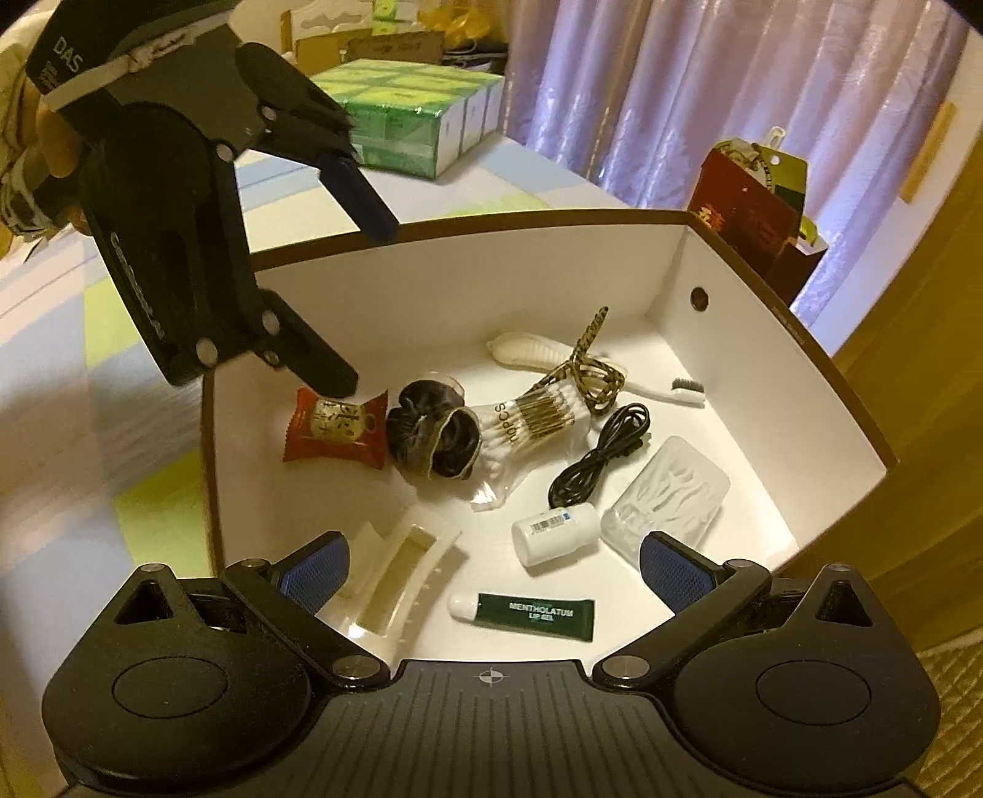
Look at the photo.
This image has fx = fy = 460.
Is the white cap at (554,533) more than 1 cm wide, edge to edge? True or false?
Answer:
True.
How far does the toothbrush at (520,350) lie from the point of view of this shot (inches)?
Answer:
The toothbrush at (520,350) is at a depth of 13.2 in.
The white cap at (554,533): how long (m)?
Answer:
The longest measurement of the white cap at (554,533) is around 0.051 m.
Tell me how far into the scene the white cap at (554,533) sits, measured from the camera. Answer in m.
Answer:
The estimated depth of the white cap at (554,533) from the camera is 0.244 m.
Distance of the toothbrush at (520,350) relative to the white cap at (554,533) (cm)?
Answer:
Measured in 3D, the distance from the white cap at (554,533) to the toothbrush at (520,350) is 14.6 cm.
